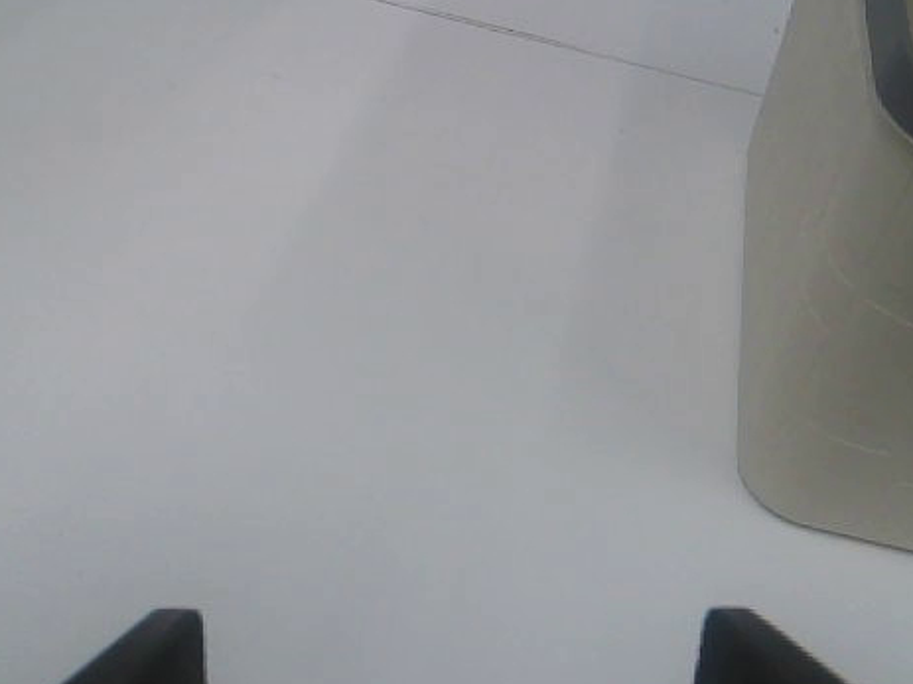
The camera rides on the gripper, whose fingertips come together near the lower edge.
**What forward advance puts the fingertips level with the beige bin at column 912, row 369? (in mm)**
About 228 millimetres

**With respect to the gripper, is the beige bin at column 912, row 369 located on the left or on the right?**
Right

